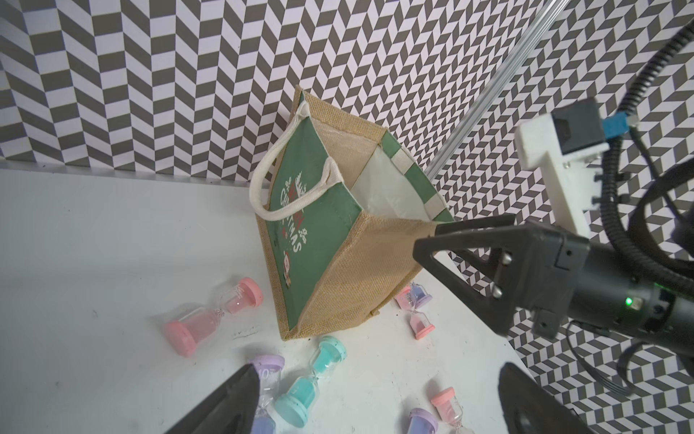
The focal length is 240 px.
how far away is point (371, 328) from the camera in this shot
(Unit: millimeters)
approximately 439 millimeters

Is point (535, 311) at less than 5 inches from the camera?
no

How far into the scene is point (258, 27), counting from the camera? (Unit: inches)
approximately 13.7 inches

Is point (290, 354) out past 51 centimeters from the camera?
no

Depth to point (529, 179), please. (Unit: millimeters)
approximately 635 millimeters

